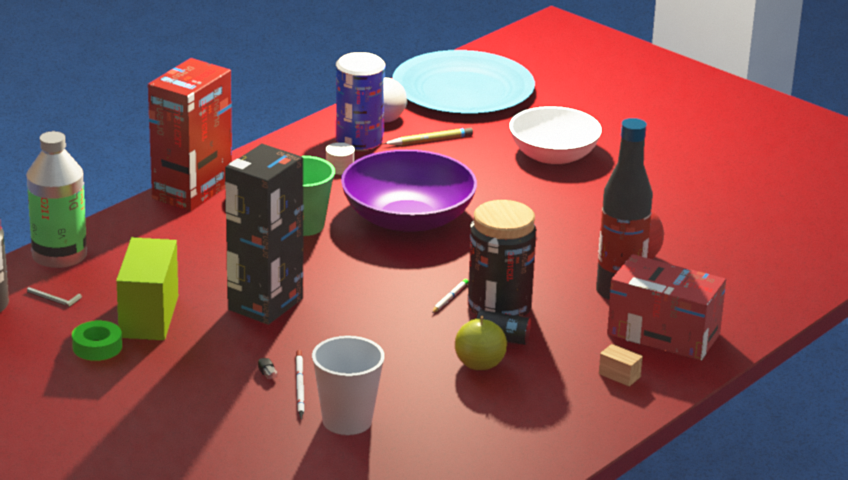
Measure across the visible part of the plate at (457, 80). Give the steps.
True size ≈ 20.3 cm
Edge pixels: (393, 76), (533, 86)
Size in pixels = √((533 − 393)² + (86 − 76)²) = 140 px
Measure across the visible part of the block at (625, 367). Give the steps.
True size ≈ 5.1 cm
Edge pixels: (600, 357), (640, 373)
Size in pixels = √((640 − 600)² + (373 − 357)²) = 43 px
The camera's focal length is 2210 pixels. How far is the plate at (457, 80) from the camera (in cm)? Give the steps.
Depth = focal length × true size ÷ size in pixels = 2210 × 20.3 ÷ 140 = 320.4 cm
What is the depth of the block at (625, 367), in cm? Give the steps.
Depth = focal length × true size ÷ size in pixels = 2210 × 5.1 ÷ 43 = 262.1 cm
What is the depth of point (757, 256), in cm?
283.1
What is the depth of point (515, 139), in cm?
301.8
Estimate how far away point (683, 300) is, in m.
2.587
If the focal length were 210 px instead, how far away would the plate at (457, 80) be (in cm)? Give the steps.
Depth = focal length × true size ÷ size in pixels = 210 × 20.3 ÷ 140 = 30.4 cm
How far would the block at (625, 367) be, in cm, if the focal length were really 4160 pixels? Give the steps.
Depth = focal length × true size ÷ size in pixels = 4160 × 5.1 ÷ 43 = 493.4 cm
